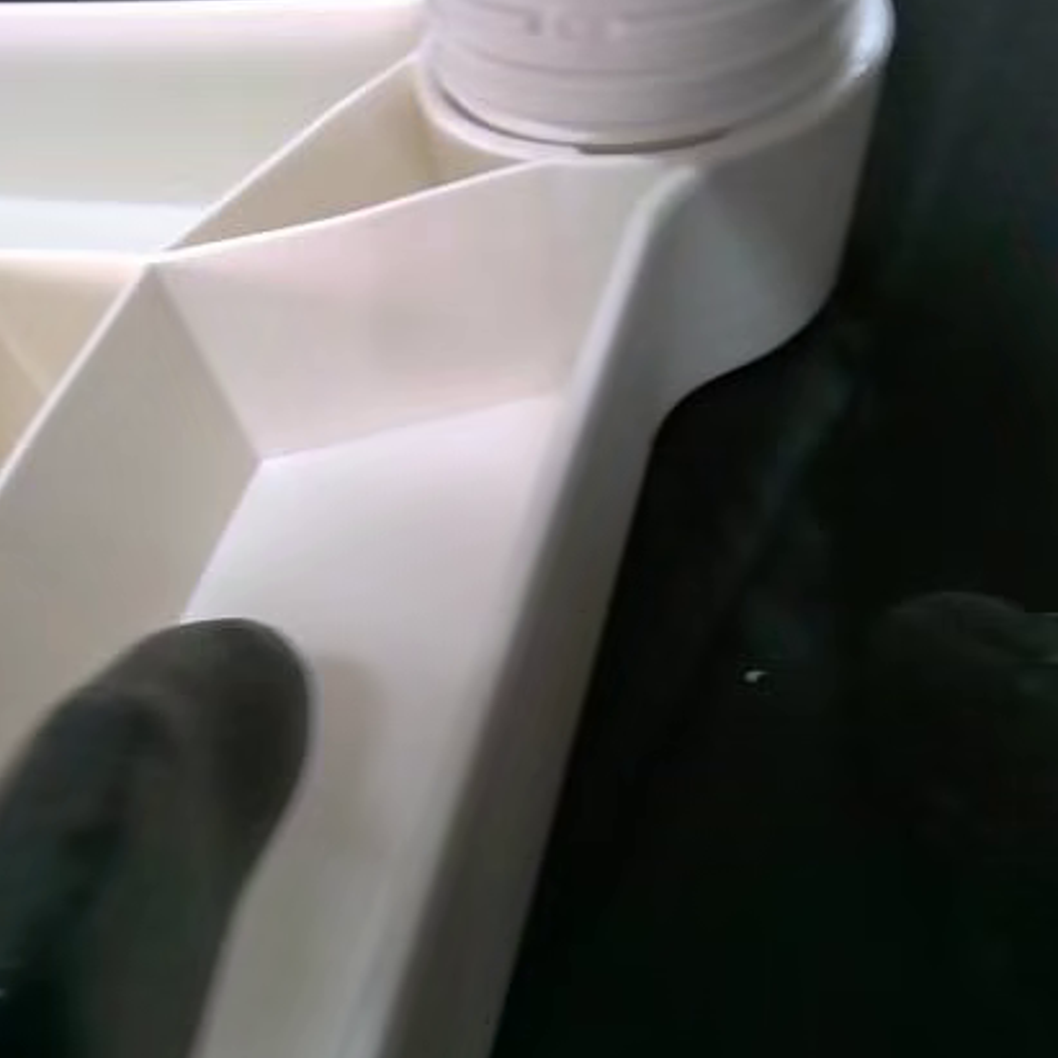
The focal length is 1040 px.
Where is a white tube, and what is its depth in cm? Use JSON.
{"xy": [588, 50], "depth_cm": 11.4}
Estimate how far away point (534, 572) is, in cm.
9.2
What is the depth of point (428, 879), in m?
0.071
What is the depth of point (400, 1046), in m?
0.067
